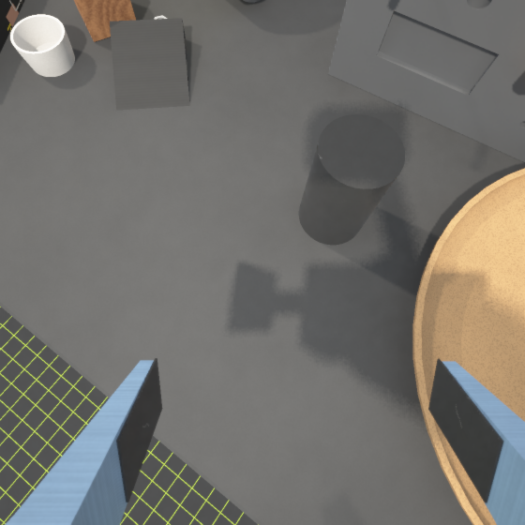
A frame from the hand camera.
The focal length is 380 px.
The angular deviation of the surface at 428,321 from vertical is 60 deg.
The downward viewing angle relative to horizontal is 71 deg.
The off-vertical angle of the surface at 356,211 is 0 deg.
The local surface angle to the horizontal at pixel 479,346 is 0 deg.
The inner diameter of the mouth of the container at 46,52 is 1 inch.
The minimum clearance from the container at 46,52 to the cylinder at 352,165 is 7 inches.
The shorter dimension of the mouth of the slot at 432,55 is 1 inch.
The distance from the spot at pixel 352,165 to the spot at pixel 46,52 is 8 inches.
